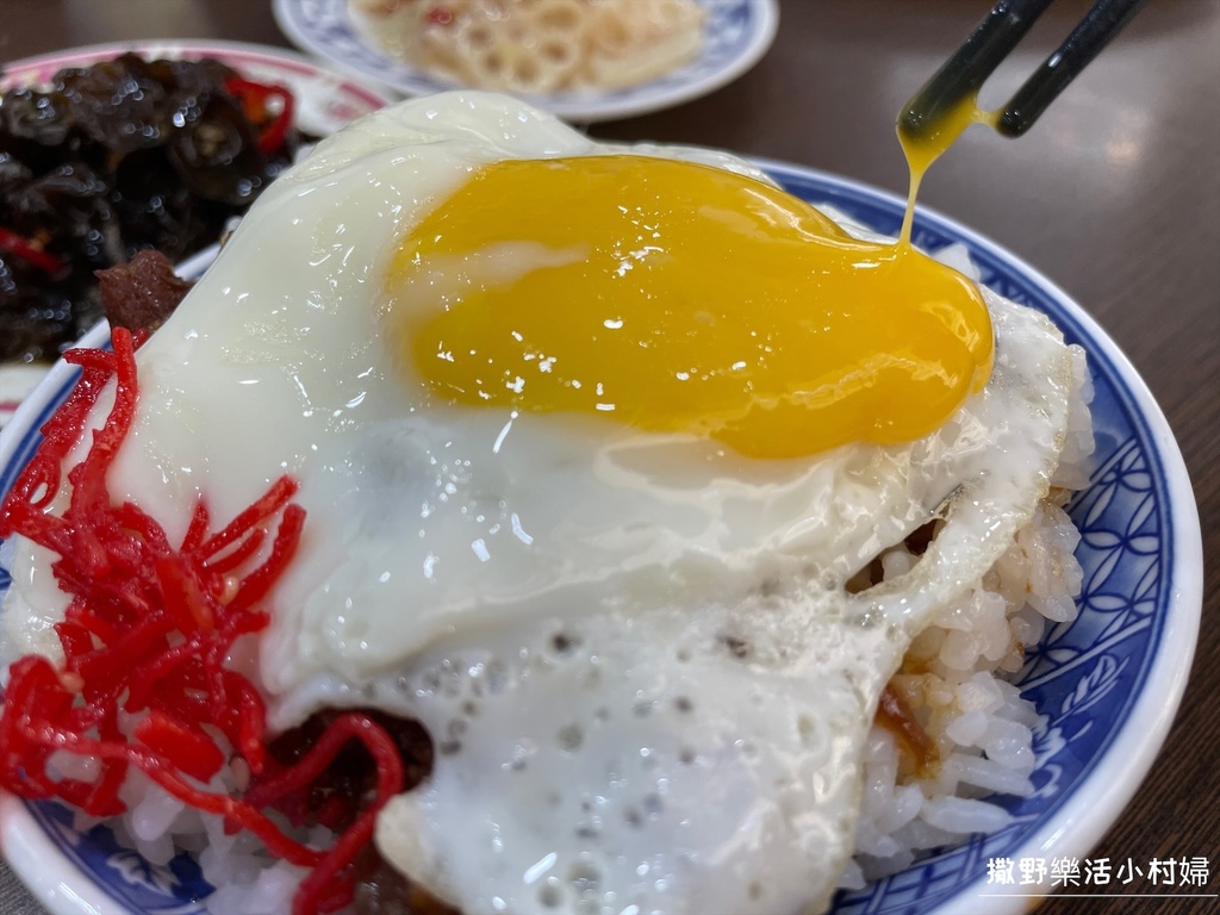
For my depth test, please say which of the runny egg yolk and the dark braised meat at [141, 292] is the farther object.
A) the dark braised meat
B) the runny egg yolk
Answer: A)
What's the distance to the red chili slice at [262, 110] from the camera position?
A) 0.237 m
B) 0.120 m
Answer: A)
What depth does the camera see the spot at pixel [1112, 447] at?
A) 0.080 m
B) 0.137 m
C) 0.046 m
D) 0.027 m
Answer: B)
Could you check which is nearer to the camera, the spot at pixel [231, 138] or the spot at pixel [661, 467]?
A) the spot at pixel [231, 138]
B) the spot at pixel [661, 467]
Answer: B)
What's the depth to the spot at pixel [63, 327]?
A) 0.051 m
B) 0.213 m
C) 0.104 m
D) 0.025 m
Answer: B)
